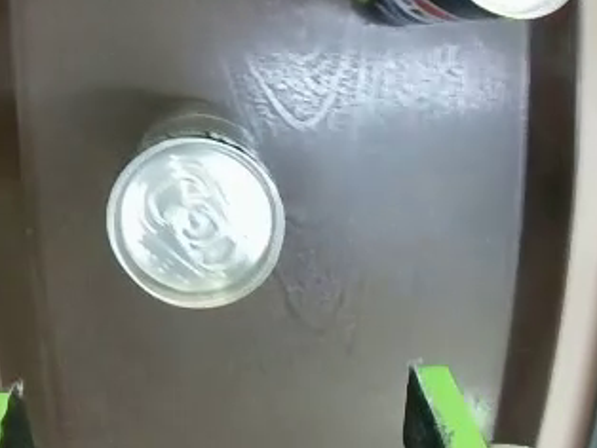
1. How far is the brown tray seen at (75,4) from me, looking through this camera? Answer in centimetres. Digits only.
28.2
2. Distance of the spot at pixel (516,350) from the lens? Answer in centimetres. Digits only.
36.7
3. What's the depth to the spot at pixel (149,363)? Answer in centimetres. Digits only.
33.6
